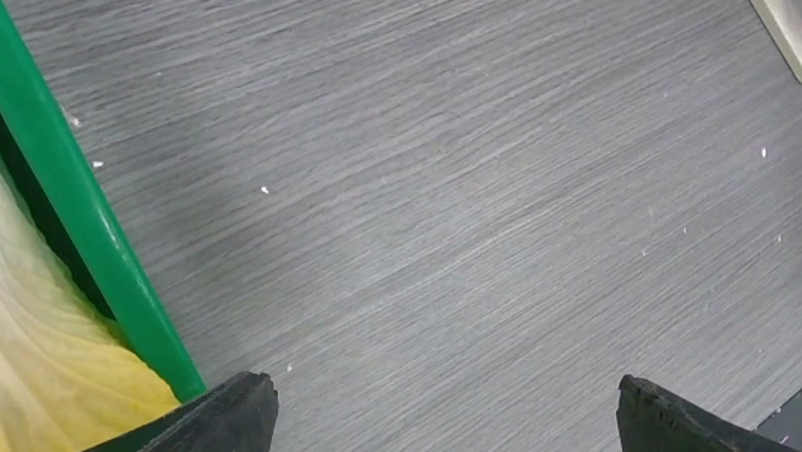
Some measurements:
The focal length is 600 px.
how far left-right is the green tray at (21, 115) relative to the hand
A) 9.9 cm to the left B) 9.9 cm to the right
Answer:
A)
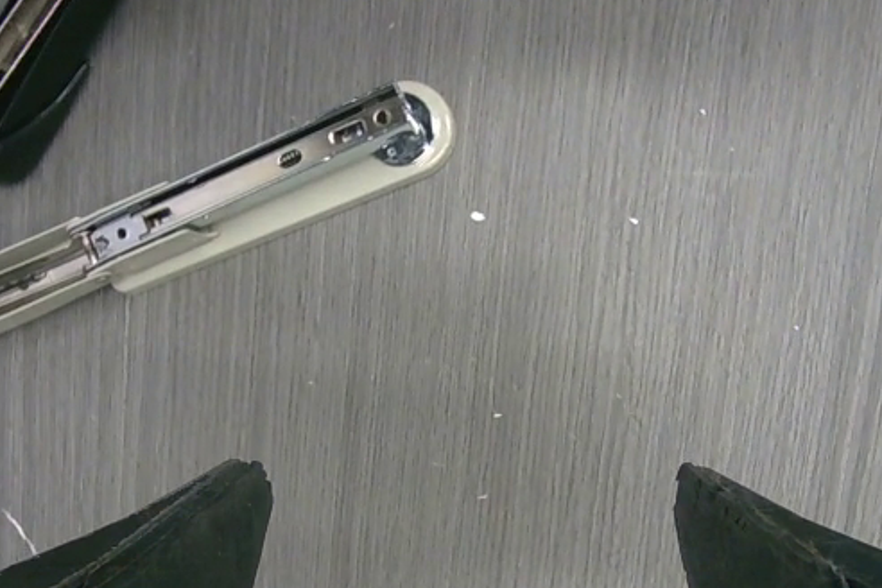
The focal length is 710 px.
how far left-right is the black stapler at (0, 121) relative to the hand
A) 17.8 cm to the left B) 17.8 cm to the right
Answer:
A)
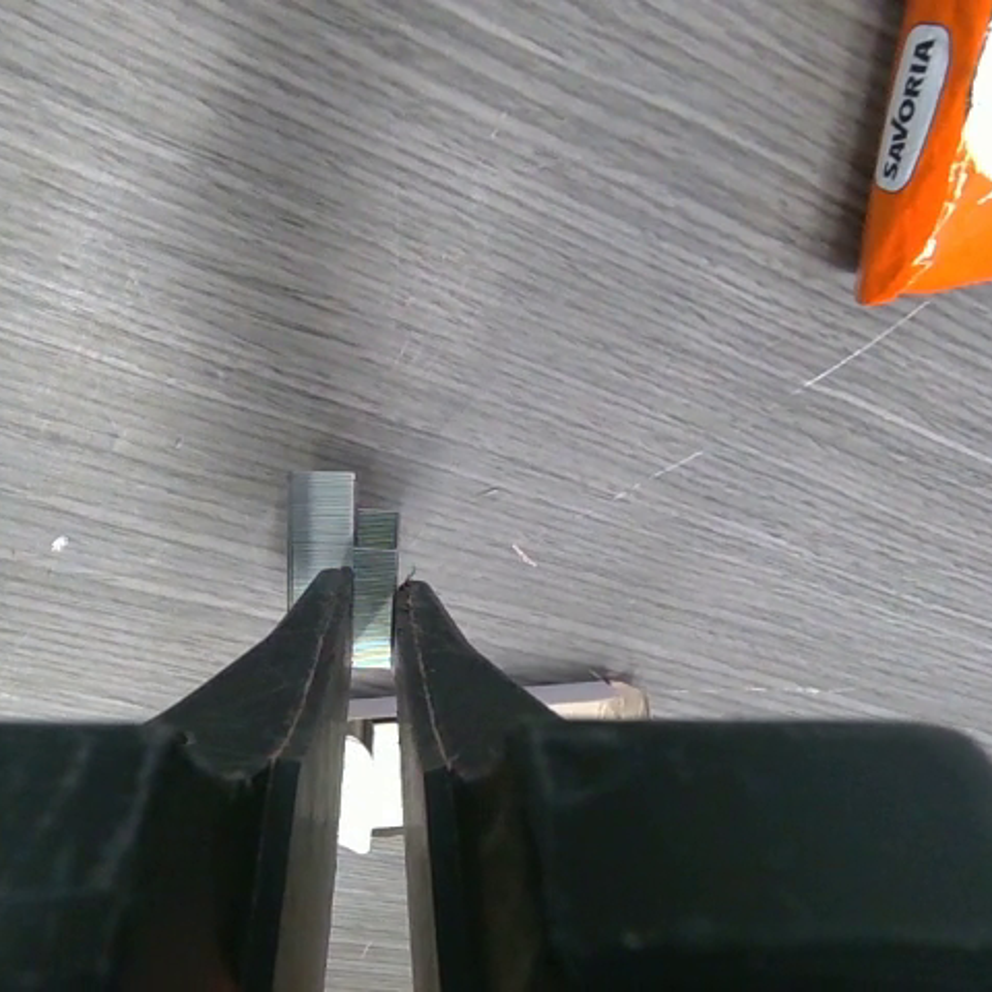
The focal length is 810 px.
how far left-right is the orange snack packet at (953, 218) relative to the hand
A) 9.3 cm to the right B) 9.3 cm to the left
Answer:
A)
